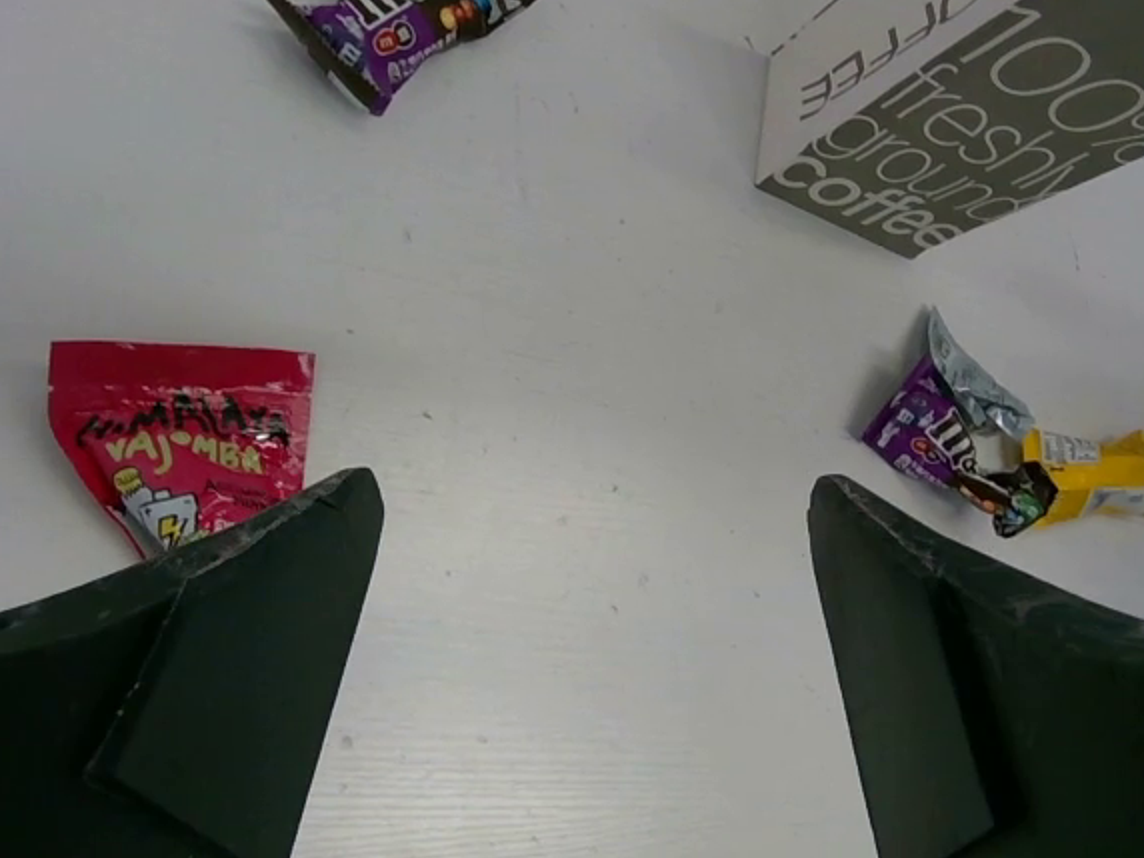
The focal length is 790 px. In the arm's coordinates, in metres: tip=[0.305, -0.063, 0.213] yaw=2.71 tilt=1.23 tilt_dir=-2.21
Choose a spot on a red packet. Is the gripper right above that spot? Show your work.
Red packet: at (183, 435)
Spot straight below the gripper: (365, 565)
Gap right in the image ≈ -0.072 m
Gap up in the image ≈ 0.041 m
Image right, in the arm's axes = (cos(yaw), sin(yaw)) = (cos(2.71), sin(2.71)) = (-0.908, 0.418)
Image up, in the arm's axes = (-sin(yaw), cos(yaw)) = (-0.418, -0.908)
Move = gap right × image right + gap up × image up = -0.072 × (-0.908, 0.418) + 0.041 × (-0.418, -0.908) = (0.048, -0.067) m
New position = tip + move = (0.305, -0.063) + (0.048, -0.067) = (0.353, -0.130) m
Length of the move = √(0.048² + (-0.067)²) = 0.082 m
Lined up (within 0.02 m)? 0.082 ≥ 0.02, so no
